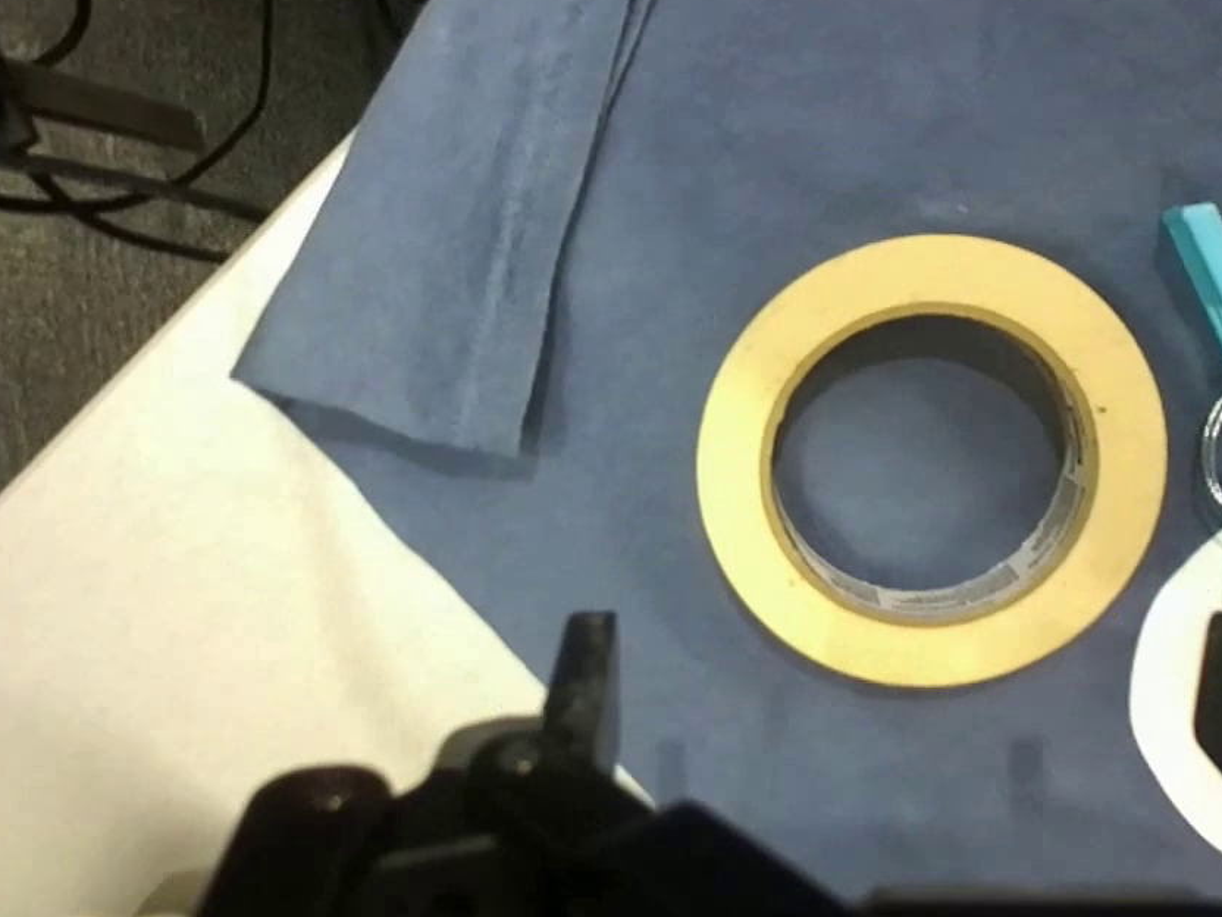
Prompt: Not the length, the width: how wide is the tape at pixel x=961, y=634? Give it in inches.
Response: 4.7

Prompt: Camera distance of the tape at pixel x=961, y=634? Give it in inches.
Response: 11.6

